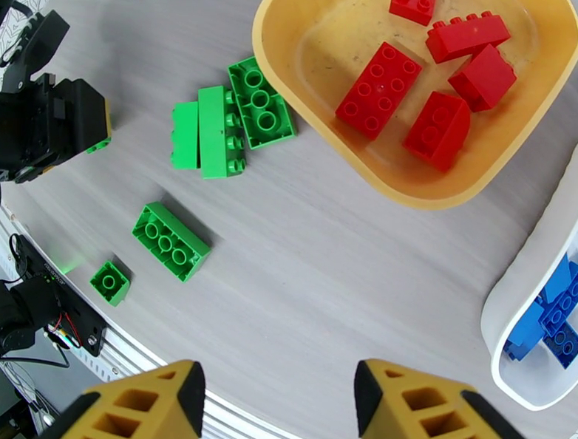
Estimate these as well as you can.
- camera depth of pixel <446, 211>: 21.1 centimeters
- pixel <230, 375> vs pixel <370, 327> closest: pixel <370, 327>
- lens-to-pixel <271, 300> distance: 25.1 centimeters
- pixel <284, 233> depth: 23.8 centimeters
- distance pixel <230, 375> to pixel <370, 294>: 15.9 centimeters
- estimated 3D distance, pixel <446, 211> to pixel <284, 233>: 12.5 centimeters
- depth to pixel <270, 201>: 23.5 centimeters
